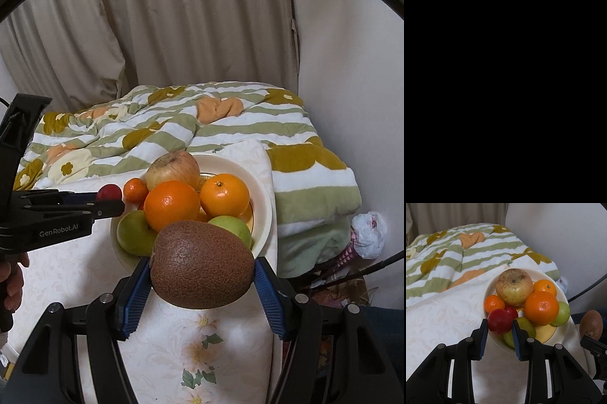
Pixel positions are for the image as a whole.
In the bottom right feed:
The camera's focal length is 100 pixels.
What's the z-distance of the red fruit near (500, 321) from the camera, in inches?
4 in
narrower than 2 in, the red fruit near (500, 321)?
yes
